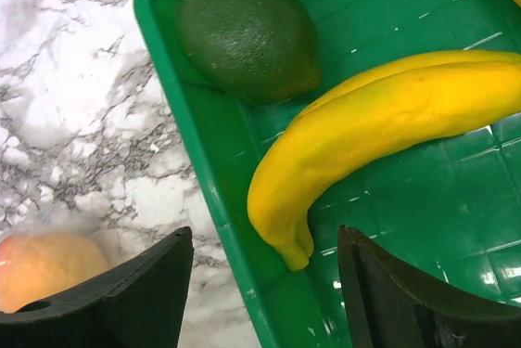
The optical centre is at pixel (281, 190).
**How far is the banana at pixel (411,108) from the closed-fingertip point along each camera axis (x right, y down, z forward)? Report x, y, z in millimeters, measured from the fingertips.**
(60, -53, 1)

